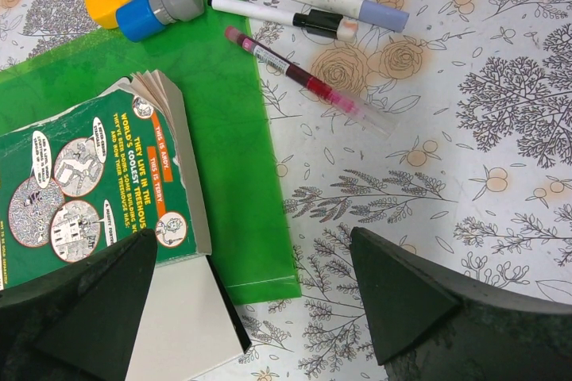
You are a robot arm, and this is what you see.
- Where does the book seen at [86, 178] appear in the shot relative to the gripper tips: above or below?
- above
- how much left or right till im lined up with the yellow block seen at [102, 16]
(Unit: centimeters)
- left 12.4 cm
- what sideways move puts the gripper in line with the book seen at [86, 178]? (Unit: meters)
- left 0.122 m
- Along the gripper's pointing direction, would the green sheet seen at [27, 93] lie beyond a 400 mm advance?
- no
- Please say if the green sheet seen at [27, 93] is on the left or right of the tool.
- left
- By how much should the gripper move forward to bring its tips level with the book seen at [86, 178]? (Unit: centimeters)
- 8.7 cm
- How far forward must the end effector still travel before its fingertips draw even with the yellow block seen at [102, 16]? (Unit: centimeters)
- 20.9 cm
